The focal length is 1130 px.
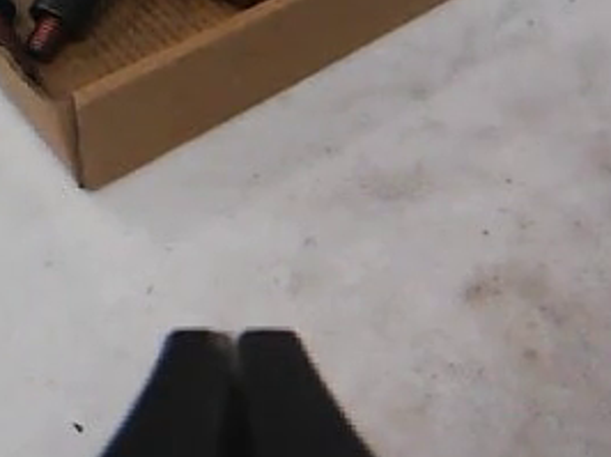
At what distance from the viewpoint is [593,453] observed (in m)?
0.283

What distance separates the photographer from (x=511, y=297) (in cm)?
30.8

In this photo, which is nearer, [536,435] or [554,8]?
[536,435]

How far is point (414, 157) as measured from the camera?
336mm

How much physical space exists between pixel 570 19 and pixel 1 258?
19.7cm

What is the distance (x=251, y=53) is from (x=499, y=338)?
0.338 feet

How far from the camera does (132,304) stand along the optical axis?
0.989 ft

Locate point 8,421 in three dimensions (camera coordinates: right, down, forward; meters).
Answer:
(-0.073, 0.047, 0.280)

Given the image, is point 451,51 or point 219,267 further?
point 451,51

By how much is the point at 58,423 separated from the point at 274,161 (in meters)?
0.099

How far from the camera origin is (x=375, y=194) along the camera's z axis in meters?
0.327

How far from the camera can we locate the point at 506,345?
11.80 inches

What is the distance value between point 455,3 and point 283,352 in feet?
0.930

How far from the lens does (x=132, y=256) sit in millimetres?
311

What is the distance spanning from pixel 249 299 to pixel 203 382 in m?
0.201

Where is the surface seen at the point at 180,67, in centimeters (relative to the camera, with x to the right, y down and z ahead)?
(-3.4, -4.4, 30.6)

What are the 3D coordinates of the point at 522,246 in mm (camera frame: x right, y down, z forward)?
(59, 4, 318)

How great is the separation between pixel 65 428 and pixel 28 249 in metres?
0.055

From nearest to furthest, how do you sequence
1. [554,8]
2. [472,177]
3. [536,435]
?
[536,435] < [472,177] < [554,8]

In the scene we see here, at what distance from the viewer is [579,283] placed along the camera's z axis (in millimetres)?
311

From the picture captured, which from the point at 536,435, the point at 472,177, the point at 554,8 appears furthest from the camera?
the point at 554,8

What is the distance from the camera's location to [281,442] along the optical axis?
0.309ft
